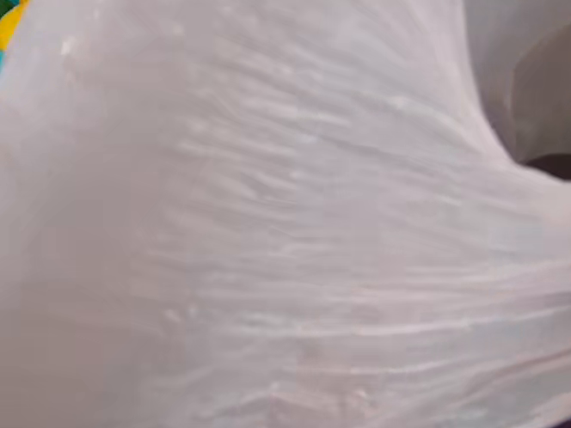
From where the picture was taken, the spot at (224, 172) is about 0.11 metres away.
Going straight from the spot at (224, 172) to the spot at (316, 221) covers 0.02 metres.
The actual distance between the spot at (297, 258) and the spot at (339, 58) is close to 0.04 metres.
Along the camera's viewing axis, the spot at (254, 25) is 0.10 metres out.
